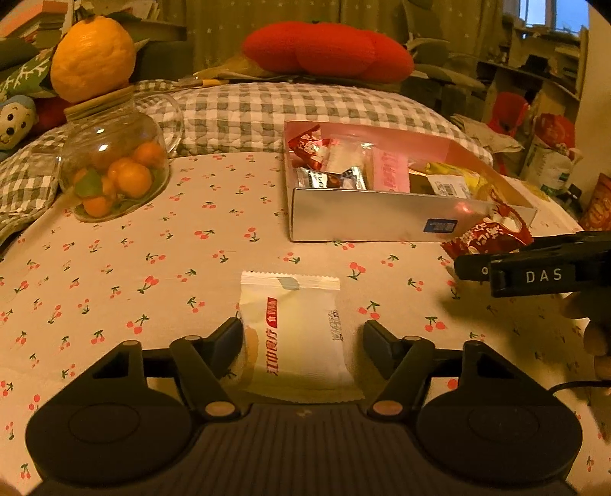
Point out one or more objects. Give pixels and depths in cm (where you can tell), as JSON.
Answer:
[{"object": "large orange", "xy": [92, 57]}, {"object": "checked pillow", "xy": [267, 111], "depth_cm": 35.2}, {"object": "white snack packet", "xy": [294, 336], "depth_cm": 14.3}, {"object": "red packet", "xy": [489, 237], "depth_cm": 19.2}, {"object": "red cushion", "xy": [328, 50], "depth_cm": 39.3}, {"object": "box", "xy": [363, 218], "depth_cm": 21.2}]

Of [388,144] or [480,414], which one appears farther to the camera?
[388,144]

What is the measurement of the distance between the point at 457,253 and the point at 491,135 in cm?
121.1

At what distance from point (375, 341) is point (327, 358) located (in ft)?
0.086

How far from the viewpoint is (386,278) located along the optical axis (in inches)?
7.84

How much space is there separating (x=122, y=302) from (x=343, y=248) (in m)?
0.172

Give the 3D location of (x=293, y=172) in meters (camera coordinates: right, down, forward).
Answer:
(-0.007, -0.067, 0.213)

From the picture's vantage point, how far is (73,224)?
0.237 metres

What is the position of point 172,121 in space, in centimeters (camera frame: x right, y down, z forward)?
(-17.7, -18.5, 32.2)

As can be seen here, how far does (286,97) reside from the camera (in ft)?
1.209

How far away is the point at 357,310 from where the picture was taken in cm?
17.8

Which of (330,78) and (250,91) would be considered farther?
(330,78)

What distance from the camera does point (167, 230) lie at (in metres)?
0.233

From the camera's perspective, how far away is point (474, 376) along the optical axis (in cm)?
6.7

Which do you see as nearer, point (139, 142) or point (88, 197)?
point (88, 197)

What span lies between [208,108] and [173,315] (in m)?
0.300

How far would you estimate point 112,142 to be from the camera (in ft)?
0.739

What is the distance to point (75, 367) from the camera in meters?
0.127
